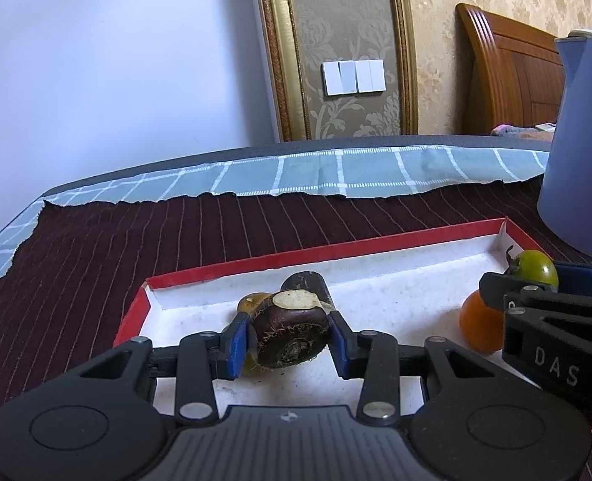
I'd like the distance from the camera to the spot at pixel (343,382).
The depth is 17.0 cm.
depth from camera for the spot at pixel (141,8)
Looks like 57.1 cm.
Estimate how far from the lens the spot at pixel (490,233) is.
Roughly 23.5 cm.
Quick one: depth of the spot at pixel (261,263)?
Close to 22.4 cm.
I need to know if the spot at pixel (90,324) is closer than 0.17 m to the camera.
no
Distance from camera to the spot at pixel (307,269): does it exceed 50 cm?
no
